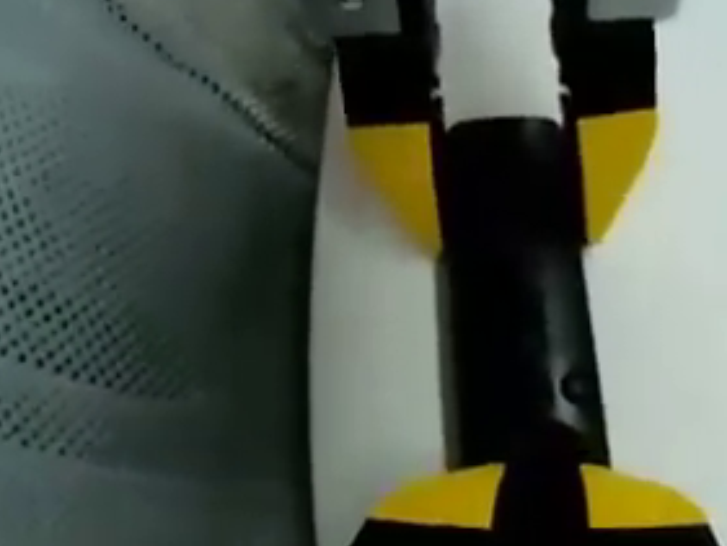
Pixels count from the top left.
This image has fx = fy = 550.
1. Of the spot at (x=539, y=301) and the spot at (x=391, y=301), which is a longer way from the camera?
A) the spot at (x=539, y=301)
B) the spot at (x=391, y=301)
B
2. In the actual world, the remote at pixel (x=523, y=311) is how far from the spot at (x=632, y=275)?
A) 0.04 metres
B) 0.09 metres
A
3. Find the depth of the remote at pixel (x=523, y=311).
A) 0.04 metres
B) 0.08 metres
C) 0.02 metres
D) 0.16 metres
D
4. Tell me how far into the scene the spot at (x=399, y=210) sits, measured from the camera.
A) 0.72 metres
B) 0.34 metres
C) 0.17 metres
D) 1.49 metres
C
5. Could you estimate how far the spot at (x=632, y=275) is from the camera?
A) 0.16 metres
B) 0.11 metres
A
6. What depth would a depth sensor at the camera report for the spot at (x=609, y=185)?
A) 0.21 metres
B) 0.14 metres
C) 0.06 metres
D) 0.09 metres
B
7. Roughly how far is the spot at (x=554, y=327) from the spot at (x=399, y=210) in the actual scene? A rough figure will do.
0.06 metres
